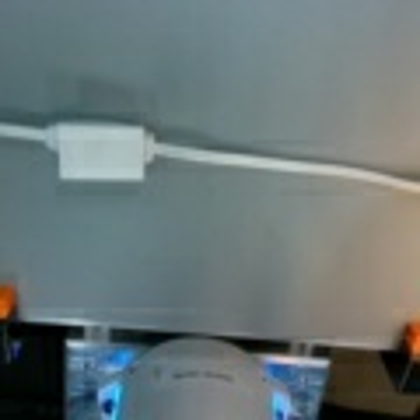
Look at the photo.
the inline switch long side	0.05 m
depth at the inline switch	0.28 m
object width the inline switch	0.03 m
